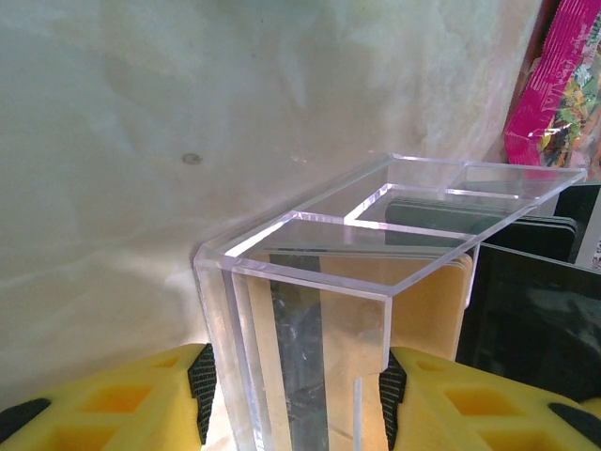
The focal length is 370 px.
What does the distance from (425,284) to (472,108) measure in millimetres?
152

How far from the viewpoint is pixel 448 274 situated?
0.09 metres

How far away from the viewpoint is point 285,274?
0.300ft

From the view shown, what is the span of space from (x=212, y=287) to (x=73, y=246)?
3.6 cm

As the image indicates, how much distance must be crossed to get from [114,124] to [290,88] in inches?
1.94

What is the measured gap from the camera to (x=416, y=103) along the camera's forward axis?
15.5cm

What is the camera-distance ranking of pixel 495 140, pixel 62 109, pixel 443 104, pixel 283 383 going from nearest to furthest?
1. pixel 62 109
2. pixel 283 383
3. pixel 443 104
4. pixel 495 140

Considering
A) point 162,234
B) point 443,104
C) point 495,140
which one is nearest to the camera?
point 162,234

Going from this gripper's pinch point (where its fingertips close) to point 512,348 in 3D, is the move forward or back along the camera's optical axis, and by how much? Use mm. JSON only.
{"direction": "forward", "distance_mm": 17}

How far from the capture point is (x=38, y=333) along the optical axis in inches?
2.82

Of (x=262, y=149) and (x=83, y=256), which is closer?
(x=83, y=256)

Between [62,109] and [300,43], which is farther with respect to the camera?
[300,43]

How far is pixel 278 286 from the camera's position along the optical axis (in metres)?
0.09

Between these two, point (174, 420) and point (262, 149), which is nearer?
point (174, 420)

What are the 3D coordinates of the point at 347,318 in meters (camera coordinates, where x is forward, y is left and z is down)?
(0.086, -0.013, 0.021)

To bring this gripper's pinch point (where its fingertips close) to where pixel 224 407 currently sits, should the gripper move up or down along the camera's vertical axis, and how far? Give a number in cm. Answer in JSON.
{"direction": "down", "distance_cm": 2.4}

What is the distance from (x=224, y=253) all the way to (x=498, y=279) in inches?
3.09

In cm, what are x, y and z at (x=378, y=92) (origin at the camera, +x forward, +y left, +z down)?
(13.3, -3.1, -4.9)

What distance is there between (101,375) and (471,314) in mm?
101

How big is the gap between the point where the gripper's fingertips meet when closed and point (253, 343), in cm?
1.6

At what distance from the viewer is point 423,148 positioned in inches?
6.78

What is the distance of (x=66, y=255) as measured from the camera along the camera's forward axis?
0.07m

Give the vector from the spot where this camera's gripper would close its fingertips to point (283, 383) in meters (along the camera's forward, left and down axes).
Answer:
(0.012, 0.004, 0.010)

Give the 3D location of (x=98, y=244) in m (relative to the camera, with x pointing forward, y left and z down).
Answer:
(0.075, 0.040, 0.003)

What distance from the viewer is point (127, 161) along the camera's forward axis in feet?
0.25

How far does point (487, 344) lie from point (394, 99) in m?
0.09

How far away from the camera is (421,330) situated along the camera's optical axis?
0.10 meters
